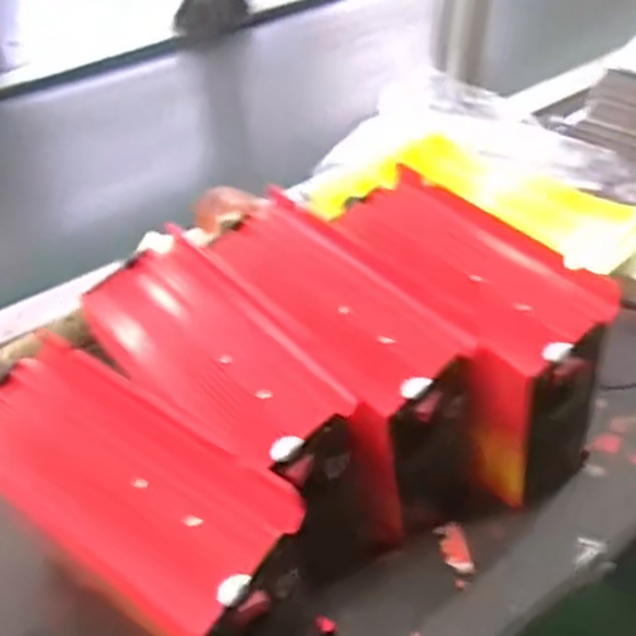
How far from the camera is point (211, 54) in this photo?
1056 mm

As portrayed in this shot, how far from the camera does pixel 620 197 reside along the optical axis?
70.9 cm

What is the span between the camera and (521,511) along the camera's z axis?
1.726 feet

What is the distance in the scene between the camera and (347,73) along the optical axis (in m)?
1.131

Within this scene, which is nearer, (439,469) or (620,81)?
(439,469)

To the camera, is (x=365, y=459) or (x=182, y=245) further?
(x=182, y=245)

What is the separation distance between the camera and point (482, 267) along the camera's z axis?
48.2cm

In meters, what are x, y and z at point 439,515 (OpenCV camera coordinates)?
(0.073, 0.120, 0.506)

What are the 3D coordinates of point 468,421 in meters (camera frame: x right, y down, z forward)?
(0.079, 0.055, 0.450)

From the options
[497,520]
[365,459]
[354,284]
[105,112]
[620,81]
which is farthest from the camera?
[105,112]

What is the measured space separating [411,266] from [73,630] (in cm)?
28.4

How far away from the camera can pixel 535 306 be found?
1.500 ft

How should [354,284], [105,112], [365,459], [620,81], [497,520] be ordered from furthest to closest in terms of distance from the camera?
[105,112] → [620,81] → [497,520] → [354,284] → [365,459]

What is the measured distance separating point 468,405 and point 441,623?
0.130m

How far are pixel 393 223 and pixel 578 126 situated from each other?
1.053 ft

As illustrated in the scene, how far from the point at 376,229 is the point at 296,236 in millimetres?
49

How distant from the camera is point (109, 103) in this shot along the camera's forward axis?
3.461 ft

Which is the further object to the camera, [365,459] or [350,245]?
[350,245]

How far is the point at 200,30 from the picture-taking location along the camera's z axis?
3.437 ft

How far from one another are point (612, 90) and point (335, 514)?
0.459 m

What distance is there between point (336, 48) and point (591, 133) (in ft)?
1.543

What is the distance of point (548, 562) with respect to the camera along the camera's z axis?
0.503 metres

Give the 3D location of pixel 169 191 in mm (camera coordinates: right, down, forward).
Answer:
(-209, -177, 1167)
